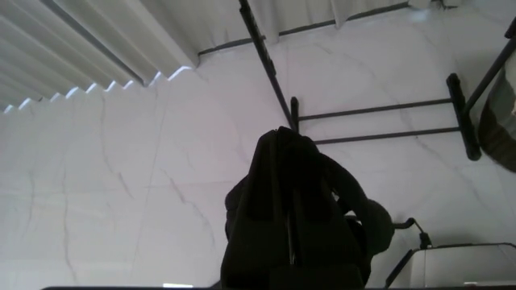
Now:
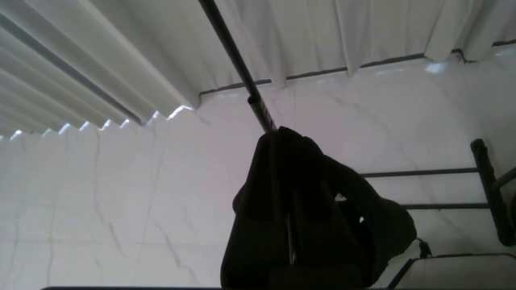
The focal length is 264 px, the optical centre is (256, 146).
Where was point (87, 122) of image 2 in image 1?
[94, 84]
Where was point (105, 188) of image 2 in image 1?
[112, 143]
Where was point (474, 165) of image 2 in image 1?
[448, 96]
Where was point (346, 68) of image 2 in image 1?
[334, 21]
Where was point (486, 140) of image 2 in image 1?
[460, 75]
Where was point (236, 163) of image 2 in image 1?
[234, 111]
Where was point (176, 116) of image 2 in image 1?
[177, 76]
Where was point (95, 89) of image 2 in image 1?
[100, 48]
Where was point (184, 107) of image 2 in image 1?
[184, 68]
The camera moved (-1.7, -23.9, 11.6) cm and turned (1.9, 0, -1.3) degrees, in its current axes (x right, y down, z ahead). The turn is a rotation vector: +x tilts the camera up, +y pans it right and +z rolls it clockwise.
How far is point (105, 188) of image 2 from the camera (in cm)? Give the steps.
Match in image 1: (112, 143)
Lens distortion: small
Corrected for the turn = (112, 143) rotated by (-1.9, 0, 1.3) degrees = (112, 148)
Parallax in y = 148 - 188 = -40 px
Pixels from centre = 148 - 146 = 2 px
Depth = (focal length · move down - pixels from centre · move ahead) / parallax = (264 · (-23.9) - 2 · 11.6) / (-40) = (-6309.6 - 23.2) / (-40) = -6332.8 / (-40) = 158.3 cm
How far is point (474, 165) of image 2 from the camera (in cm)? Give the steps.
Match in image 1: (448, 96)
Lens distortion: small
Corrected for the turn = (448, 96) rotated by (-1.9, 0, 1.3) degrees = (448, 109)
Parallax in y = 109 - 165 = -56 px
Pixels from centre = 109 - 146 = -37 px
Depth = (focal length · move down - pixels from centre · move ahead) / parallax = (264 · (-23.9) - (-37) · 11.6) / (-56) = (-6309.6 - (-429.2)) / (-56) = -5880.4 / (-56) = 105.0 cm
